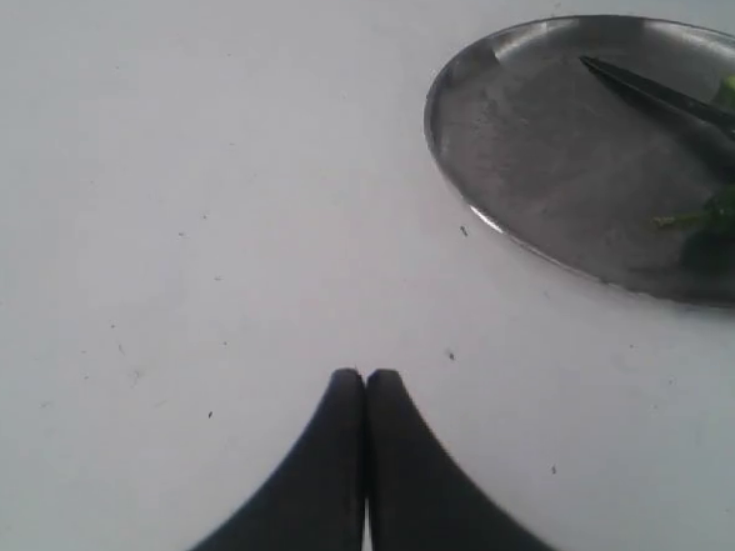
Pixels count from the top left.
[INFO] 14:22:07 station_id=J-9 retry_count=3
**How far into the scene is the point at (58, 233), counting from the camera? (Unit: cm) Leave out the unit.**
30.2

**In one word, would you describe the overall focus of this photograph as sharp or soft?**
Soft

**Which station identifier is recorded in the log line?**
The recorded station identifier is J-9.

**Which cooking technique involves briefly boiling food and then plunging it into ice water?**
Blanching

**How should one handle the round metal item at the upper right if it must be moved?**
It should be gripped by its rim and kept level so that the items resting on it do not slide off.

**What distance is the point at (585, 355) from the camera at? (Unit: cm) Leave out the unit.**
26.0

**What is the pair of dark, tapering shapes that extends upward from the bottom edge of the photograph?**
It appears to be the two fingers of the gripper to which the camera is attached.

